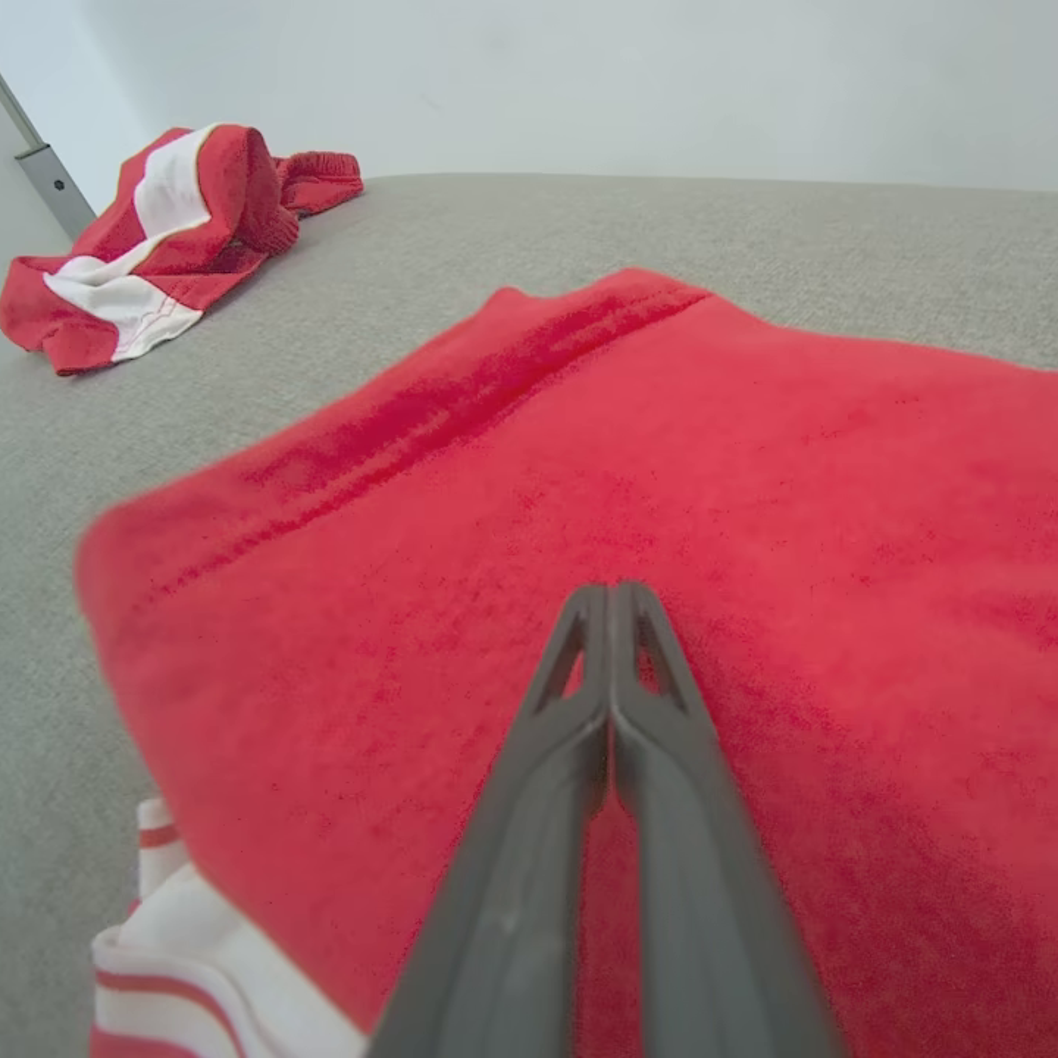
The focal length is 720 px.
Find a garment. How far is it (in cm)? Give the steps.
Pixel: (207, 207)
Edges: (25, 348), (269, 156)
Size in the image = sqrt((269 - 25)^2 + (348 - 156)^2) = 310 px
Actual size ≈ 16.1 cm
Depth = focal length * actual size / size in the image = 720 * 16.1 / 310 = 37.4 cm
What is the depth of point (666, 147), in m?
0.543
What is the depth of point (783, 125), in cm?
48.7
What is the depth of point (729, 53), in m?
0.476
